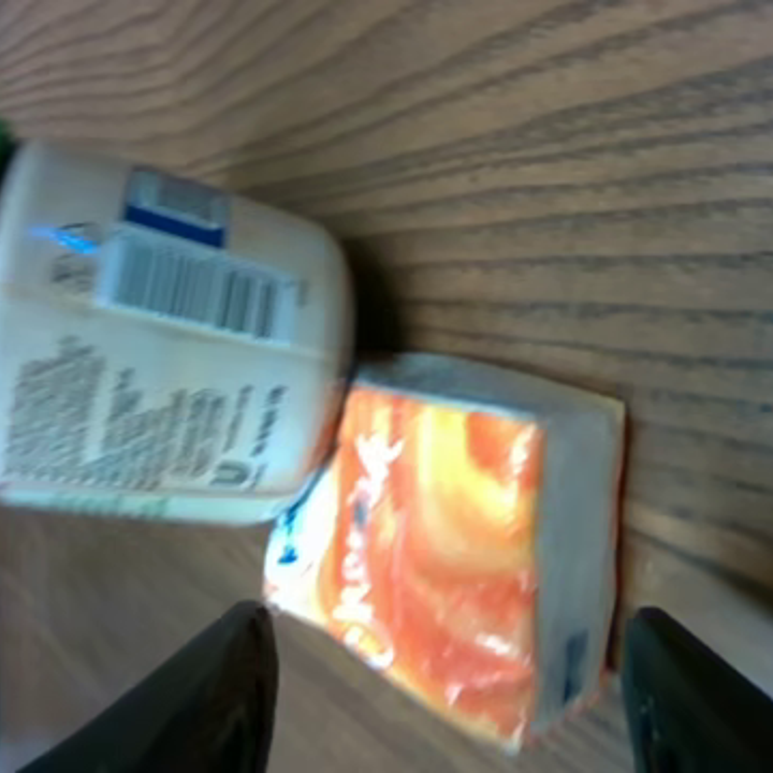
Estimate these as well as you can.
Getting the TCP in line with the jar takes 5.8 centimeters left and 3.7 centimeters up.
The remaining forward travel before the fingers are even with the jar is 2.5 centimeters.
